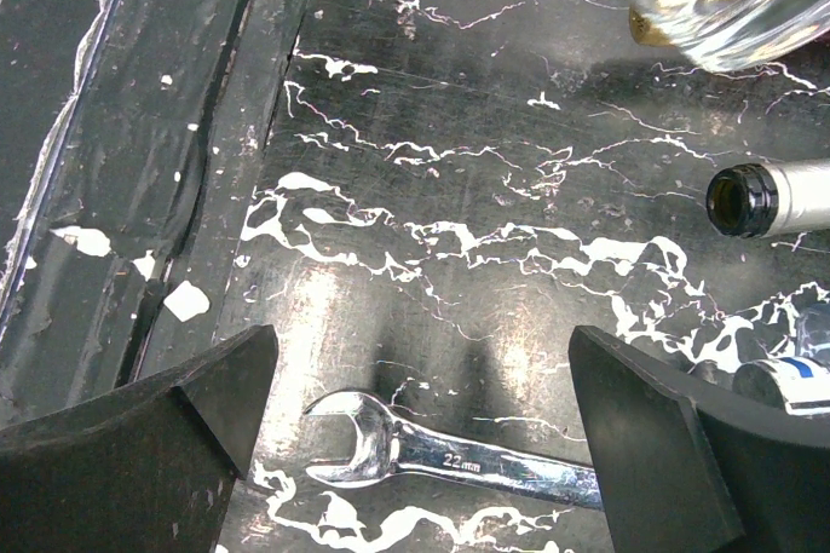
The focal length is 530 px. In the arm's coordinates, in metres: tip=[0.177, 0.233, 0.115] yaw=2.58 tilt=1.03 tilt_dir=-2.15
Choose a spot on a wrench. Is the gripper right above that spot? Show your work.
Wrench: pixel (399, 447)
Going straight down, the gripper lands at: (416, 342)
Error right in the picture: about -0.008 m
Error up in the picture: about -0.047 m
Picture right, in the arm's axes = (cos(yaw), sin(yaw)) = (cos(2.58), sin(2.58)) = (-0.846, 0.533)
Picture up, in the arm's axes = (-sin(yaw), cos(yaw)) = (-0.533, -0.846)
Move = error right * picture right + error up * picture up = -0.008 * (-0.846, 0.533) + (-0.047) * (-0.533, -0.846) = (0.032, 0.035) m
New position = tip + move = (0.177, 0.233) + (0.032, 0.035) = (0.209, 0.268) m
Distance to move = sqrt(0.032^2 + 0.035^2) = 0.047 m
Lined up (within 0.02 m)? 0.047 >= 0.02, so no
